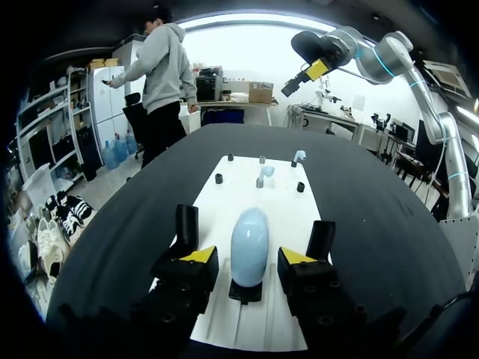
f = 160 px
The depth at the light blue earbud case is 3.5in.
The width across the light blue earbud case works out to 0.9in.
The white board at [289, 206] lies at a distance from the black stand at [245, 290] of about 5.1in.
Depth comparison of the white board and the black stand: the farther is the white board.
